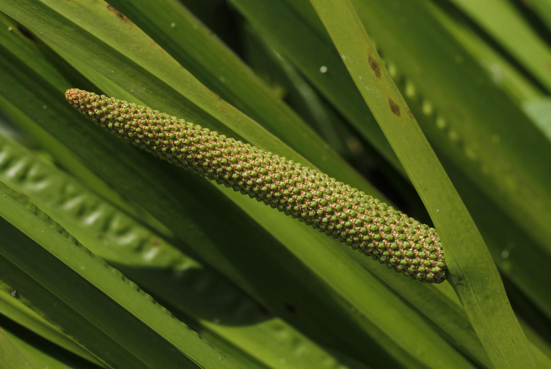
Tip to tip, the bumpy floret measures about 7.3 centimeters.
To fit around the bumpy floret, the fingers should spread 0.9 centimeters.
